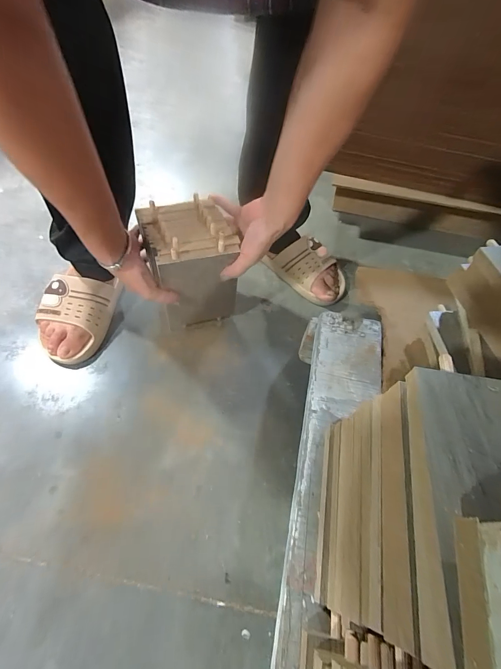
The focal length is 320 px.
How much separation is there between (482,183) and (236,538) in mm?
1080

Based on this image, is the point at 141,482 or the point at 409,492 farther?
the point at 141,482

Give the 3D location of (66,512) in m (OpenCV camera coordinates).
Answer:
(-0.237, 0.229, 0.409)

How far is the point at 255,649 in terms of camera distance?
349mm

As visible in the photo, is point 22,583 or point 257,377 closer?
point 22,583

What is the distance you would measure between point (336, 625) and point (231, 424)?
26.6 centimetres

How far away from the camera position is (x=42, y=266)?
0.645m

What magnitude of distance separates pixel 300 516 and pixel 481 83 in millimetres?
1264

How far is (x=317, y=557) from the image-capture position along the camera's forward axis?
0.945ft

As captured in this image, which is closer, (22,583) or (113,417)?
(22,583)

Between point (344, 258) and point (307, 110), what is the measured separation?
0.428 metres

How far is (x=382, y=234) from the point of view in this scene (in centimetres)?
84.8

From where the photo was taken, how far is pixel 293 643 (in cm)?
26.6

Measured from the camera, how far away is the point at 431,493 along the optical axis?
17.6 cm

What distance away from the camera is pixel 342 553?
25.7cm

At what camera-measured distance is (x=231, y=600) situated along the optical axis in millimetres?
369

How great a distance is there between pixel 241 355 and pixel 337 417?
22.5 cm

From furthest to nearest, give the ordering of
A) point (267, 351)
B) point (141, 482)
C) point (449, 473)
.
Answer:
1. point (267, 351)
2. point (141, 482)
3. point (449, 473)

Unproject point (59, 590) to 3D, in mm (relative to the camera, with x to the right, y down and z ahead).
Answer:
(-220, 296, 367)

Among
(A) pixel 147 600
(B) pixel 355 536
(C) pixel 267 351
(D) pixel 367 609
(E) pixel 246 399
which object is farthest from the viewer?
(C) pixel 267 351

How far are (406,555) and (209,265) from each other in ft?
1.257

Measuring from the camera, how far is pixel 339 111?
30.3 cm

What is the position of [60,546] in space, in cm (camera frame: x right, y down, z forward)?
(-23.3, 25.9, 38.9)
